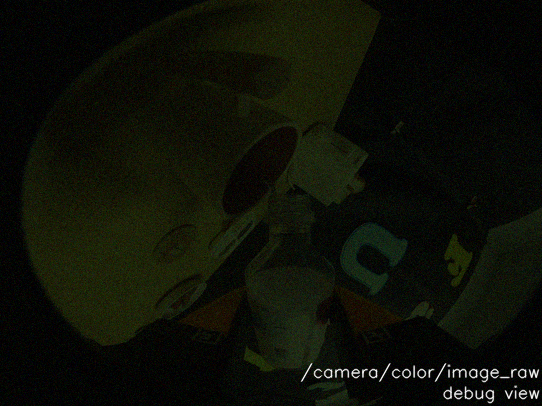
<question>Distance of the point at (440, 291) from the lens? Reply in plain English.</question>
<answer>Depth: 588 mm.</answer>
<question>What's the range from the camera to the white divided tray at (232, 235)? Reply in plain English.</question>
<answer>Roughly 405 mm.</answer>
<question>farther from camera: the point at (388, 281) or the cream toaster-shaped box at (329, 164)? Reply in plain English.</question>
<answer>It would be the point at (388, 281).</answer>
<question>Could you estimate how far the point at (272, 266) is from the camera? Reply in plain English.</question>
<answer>103 mm, roughly.</answer>
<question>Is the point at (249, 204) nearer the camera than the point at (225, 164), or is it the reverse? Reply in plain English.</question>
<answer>I'd say the point at (225, 164).</answer>
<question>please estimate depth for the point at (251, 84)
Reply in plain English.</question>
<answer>It's 49 mm away.</answer>
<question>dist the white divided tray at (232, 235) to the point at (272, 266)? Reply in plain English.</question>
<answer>317 mm or so.</answer>
